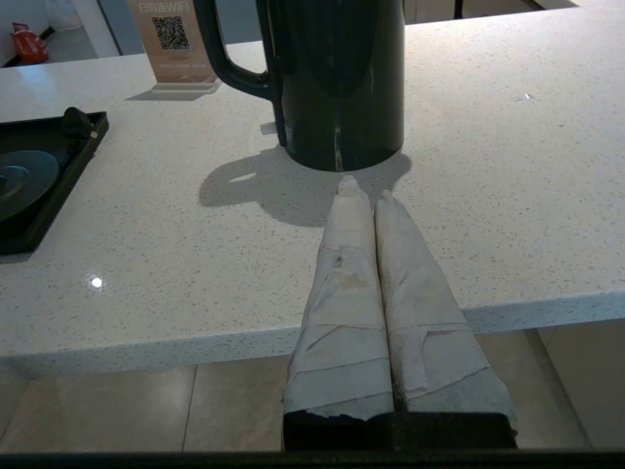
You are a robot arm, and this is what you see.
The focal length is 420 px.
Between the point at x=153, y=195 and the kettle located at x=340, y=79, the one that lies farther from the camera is the point at x=153, y=195.
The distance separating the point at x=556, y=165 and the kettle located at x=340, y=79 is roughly 23.8 centimetres.
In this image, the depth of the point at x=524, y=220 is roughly 36.7 centimetres.
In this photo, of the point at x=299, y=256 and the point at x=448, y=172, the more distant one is the point at x=448, y=172.
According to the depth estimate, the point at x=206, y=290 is 34.8 centimetres from the camera.
